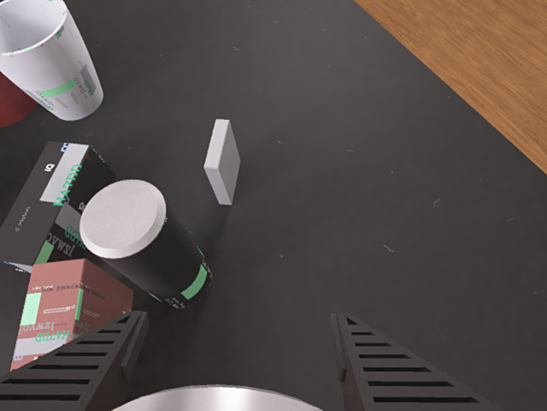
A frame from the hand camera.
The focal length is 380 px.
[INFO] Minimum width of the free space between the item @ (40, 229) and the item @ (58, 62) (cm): 7
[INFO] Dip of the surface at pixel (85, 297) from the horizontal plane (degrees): 90
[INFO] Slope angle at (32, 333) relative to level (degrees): 0
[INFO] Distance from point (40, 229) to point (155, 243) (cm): 15
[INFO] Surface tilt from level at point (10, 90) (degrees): 89
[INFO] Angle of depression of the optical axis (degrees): 62
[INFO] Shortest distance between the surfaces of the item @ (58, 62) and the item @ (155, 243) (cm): 20
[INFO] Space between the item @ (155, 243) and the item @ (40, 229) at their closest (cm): 8
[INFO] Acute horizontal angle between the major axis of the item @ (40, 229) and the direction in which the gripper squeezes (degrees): 80
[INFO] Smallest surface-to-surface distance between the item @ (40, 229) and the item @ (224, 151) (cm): 12
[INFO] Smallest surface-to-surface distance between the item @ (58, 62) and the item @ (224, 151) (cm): 17
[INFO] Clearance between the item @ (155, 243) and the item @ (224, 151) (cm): 5
